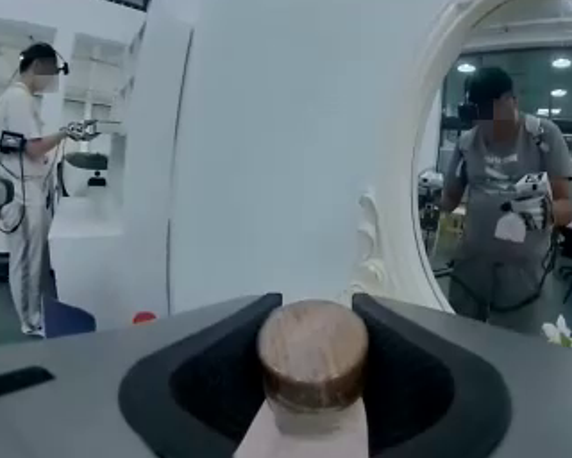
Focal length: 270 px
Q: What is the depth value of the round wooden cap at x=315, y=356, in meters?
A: 0.091 m.
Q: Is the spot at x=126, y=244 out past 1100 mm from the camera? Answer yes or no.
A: Yes.
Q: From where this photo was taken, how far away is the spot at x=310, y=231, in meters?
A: 0.615 m.
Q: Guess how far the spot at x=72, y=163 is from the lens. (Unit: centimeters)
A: 213.8 cm.
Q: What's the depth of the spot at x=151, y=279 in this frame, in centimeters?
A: 149.0 cm.
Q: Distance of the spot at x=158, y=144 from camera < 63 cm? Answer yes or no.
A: No.
